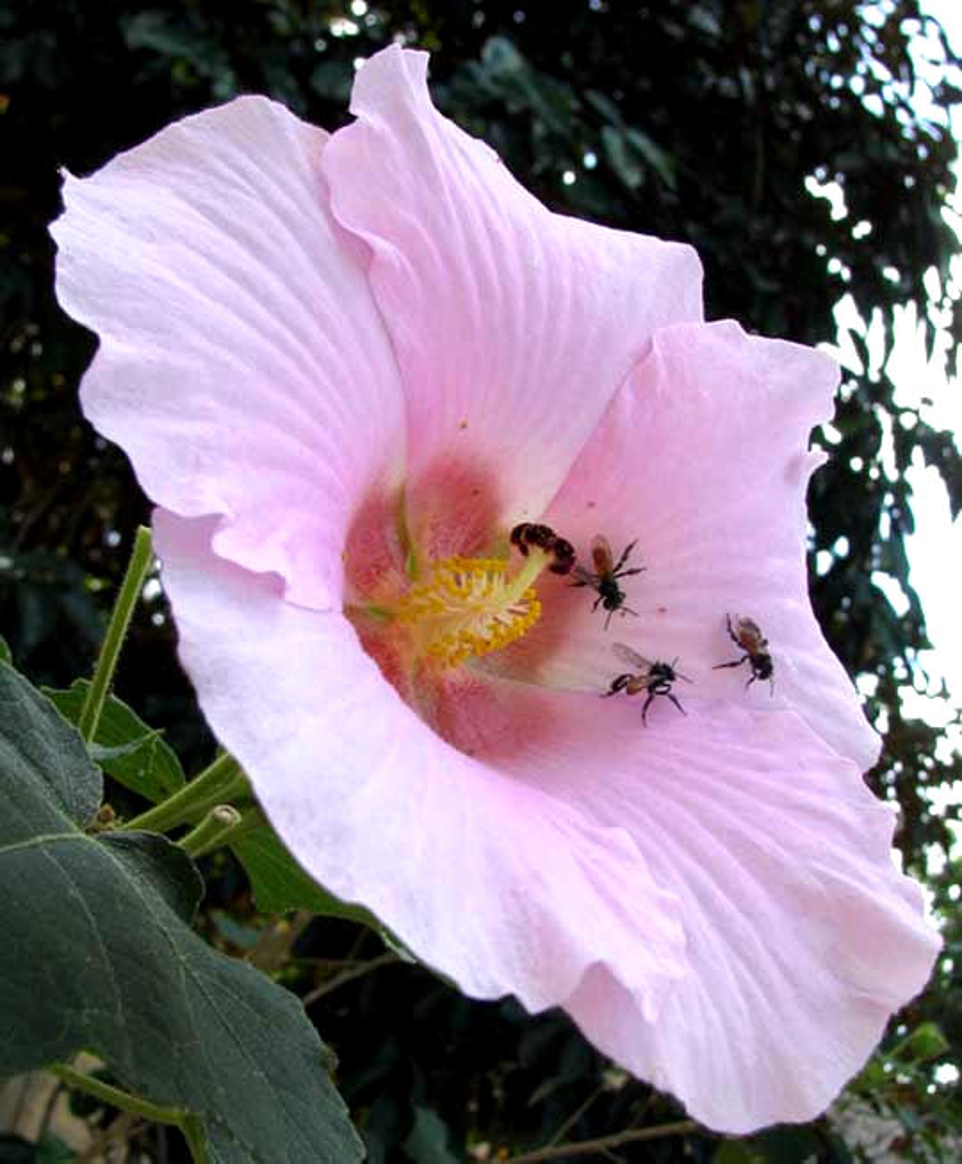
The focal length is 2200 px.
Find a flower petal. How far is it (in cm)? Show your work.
Location: (408, 801)
Endpoints: (155, 530), (654, 1011)
Span in the image = √((654 − 155)² + (1011 − 530)²) = 693 px
Physical span ≈ 6.5 cm
Distance from the camera = focal length × physical span ÷ span in the image = 2200 × 6.5 ÷ 693 = 20.6 cm
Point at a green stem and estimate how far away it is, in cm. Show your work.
Location: (116, 633)
Endpoints: (84, 738), (148, 530)
Span in the image = √((148 − 84)² + (738 − 530)²) = 218 px
Physical span ≈ 2.5 cm
Distance from the camera = focal length × physical span ÷ span in the image = 2200 × 2.5 ÷ 218 = 25.2 cm
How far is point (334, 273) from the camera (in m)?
0.239
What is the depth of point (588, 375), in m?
0.270
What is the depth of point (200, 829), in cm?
24.5
